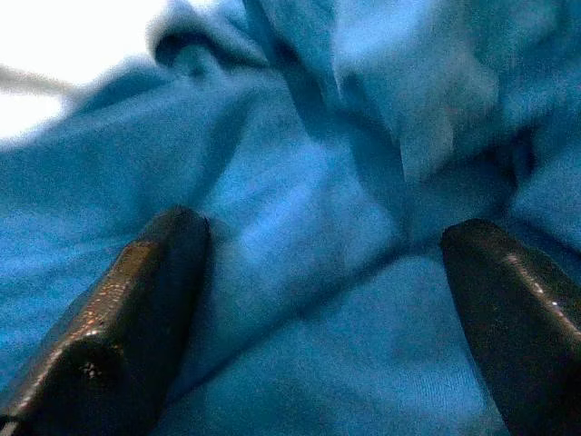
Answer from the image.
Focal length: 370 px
farther target (pixel x=337, y=415, pixel x=511, y=225)	pixel x=511, y=225
pixel x=192, y=234 z-depth	9.1 cm
pixel x=405, y=419 depth value	8.0 cm
dist pixel x=435, y=325 to pixel x=337, y=415	3.3 cm
measured depth of pixel x=435, y=325	9.2 cm
